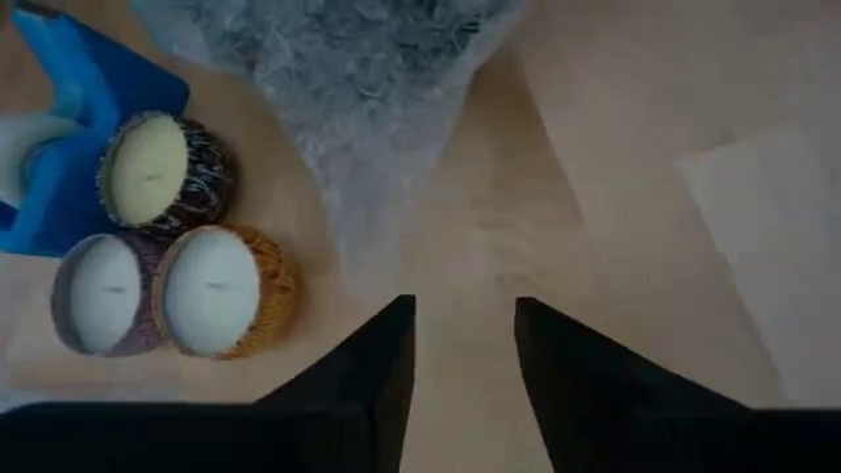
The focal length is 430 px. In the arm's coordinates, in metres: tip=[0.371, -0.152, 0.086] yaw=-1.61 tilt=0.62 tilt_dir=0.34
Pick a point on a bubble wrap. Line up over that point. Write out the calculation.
Bubble wrap: pixel (360, 66)
Going straight down, the gripper lands at: (494, 323)
Offset right in the image ≈ -0.063 m
Offset up in the image ≈ 0.131 m
Image right, in the arm's axes = (cos(yaw), sin(yaw)) = (cos(-1.61), sin(-1.61)) = (-0.039, -0.999)
Image up, in the arm's axes = (-sin(yaw), cos(yaw)) = (0.999, -0.039)
Move = offset right × image right + offset up × image up = -0.063 × (-0.039, -0.999) + 0.131 × (0.999, -0.039) = (0.133, 0.058) m
New position = tip + move = (0.371, -0.152) + (0.133, 0.058) = (0.504, -0.094) m
Length of the move = √(0.133² + 0.058²) = 0.145 m
Lined up to begin with (within 0.02 m)? 0.145 ≥ 0.02, so no
